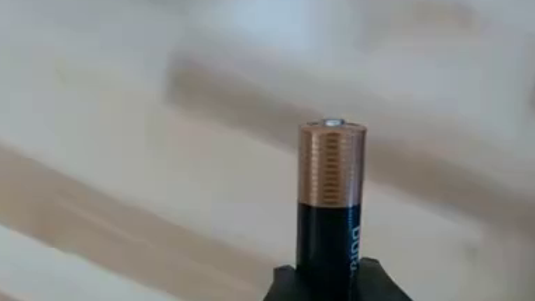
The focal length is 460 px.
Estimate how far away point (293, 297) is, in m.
0.09
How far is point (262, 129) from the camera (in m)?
0.21
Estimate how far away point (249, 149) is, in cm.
21.7
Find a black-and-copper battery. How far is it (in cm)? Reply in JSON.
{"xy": [332, 137], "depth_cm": 9.1}
